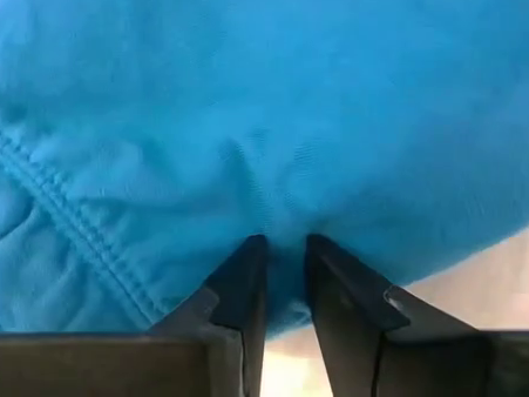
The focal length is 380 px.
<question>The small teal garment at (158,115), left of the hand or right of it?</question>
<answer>Confirmed: left.</answer>
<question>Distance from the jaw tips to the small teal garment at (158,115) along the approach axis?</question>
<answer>2.2cm.</answer>
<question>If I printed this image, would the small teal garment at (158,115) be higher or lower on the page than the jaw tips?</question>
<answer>The small teal garment at (158,115) is higher in the image.</answer>
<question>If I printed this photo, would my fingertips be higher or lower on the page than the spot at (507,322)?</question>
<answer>The fingertips are higher in the photo.</answer>
